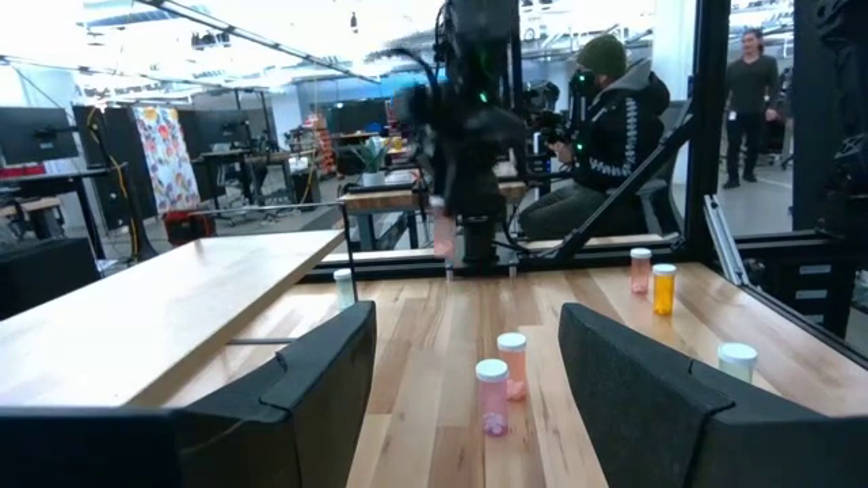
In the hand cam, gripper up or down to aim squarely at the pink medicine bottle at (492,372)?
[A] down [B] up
[A]
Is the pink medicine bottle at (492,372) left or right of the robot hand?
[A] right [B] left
[A]
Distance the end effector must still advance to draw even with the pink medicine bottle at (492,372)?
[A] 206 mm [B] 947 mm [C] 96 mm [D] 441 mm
[A]
